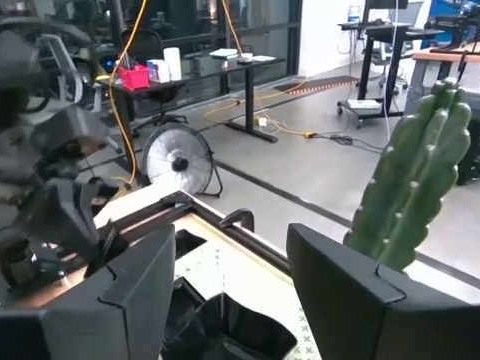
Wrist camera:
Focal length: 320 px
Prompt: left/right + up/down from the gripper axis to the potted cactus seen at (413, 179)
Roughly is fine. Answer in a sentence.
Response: It's 16 centimetres to the right and 4 centimetres down in the gripper's frame.

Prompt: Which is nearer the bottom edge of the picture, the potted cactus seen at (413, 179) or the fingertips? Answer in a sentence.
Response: The fingertips are closer to the bottom edge than the potted cactus seen at (413, 179).

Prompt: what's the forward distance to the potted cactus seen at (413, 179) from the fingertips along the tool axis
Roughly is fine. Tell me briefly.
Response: About 15 centimetres along the axis.

